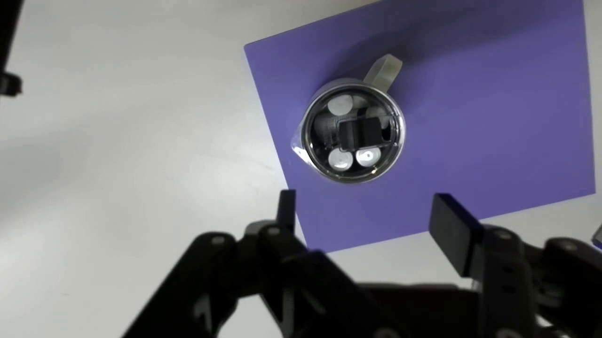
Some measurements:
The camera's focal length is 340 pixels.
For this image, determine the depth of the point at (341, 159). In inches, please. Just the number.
11.6
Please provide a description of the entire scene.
A round container with a pale handle and a dark interior stands on a purple rectangular sheet, which lies on a pale, smooth surface. Inside the container, a dark block and several whitish round shapes are visible. Black mechanical gripper fingers extend into view from the bottom edge, and a dark object is partly visible at the upper left.
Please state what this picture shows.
The picture shows a top-down view of a round, handled container with a clear-looking top on a purple sheet, with black gripper parts visible at the bottom edge.
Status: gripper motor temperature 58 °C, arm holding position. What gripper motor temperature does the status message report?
The reported gripper motor temperature is 58 °C.
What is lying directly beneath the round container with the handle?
A purple sheet
